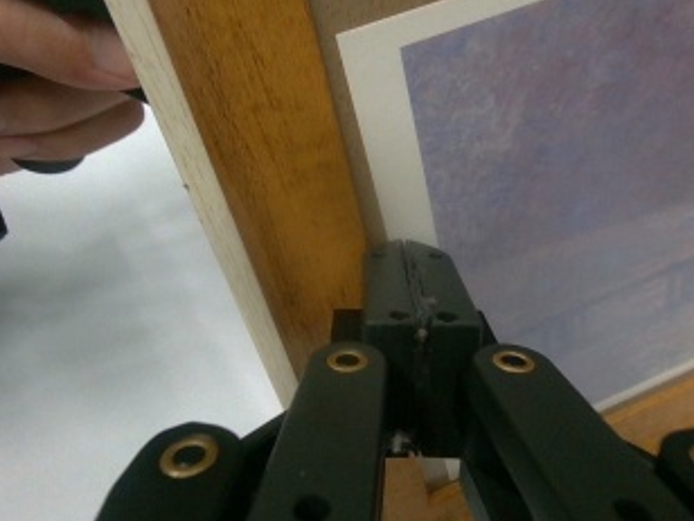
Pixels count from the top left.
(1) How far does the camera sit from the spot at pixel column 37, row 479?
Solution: about 19.3 centimetres
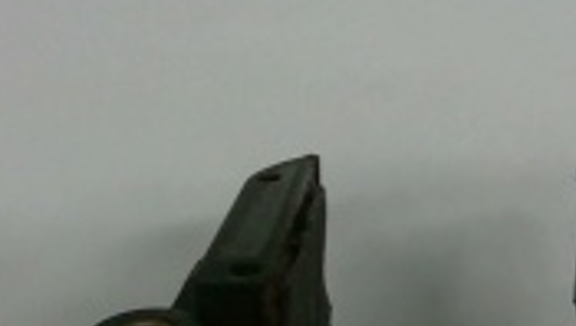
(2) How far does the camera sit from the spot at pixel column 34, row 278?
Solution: about 16.2 centimetres
